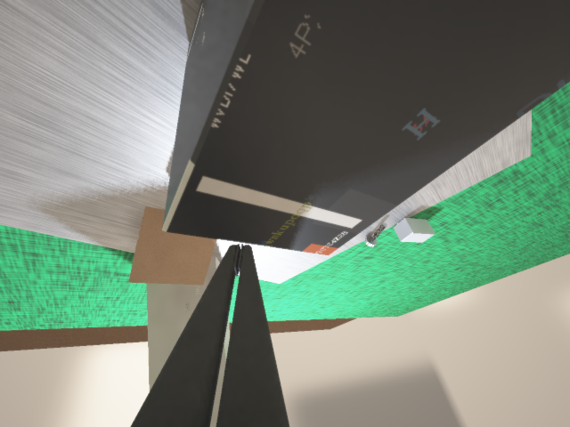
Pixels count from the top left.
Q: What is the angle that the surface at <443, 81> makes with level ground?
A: 0 deg
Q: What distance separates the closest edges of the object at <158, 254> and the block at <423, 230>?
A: 0.214m
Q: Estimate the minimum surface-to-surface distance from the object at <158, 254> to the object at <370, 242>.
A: 0.184m
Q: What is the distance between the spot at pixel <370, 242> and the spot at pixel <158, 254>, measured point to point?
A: 0.243m
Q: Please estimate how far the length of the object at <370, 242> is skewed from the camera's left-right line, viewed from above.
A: 81 deg
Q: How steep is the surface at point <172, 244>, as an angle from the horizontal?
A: 34 deg
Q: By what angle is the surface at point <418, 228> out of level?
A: 88 deg
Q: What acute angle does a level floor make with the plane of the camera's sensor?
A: 55 deg
